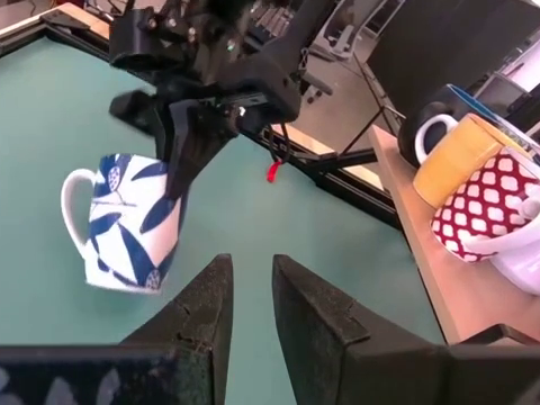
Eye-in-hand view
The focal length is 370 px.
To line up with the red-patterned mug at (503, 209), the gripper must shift right.
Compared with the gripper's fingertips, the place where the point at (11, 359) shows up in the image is lower.
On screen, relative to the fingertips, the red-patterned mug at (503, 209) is higher.
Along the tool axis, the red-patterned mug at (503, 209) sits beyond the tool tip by 22.4 cm.
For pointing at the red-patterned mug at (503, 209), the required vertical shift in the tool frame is down.
